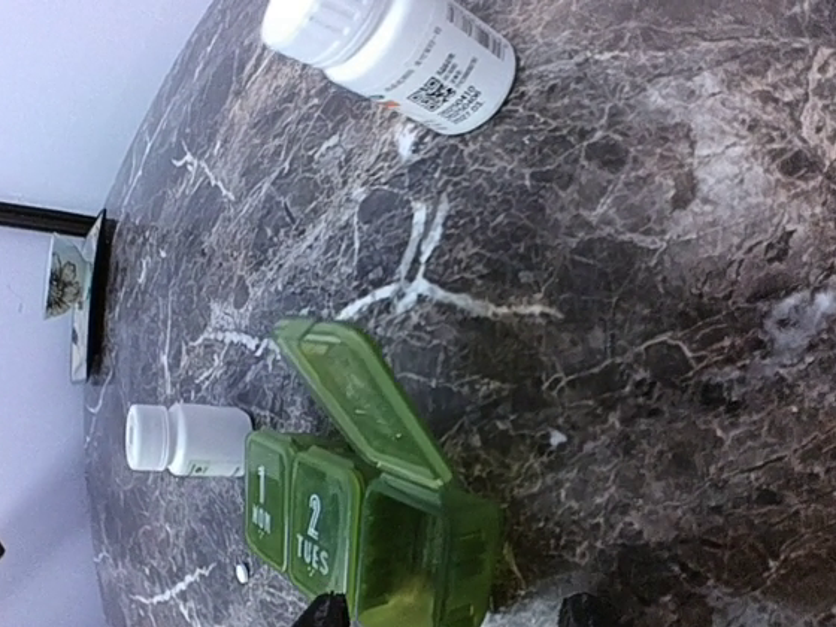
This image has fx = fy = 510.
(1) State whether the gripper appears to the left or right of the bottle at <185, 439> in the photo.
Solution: right
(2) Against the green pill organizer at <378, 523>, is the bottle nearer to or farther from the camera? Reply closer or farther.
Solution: farther
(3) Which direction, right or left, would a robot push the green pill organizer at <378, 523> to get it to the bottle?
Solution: left
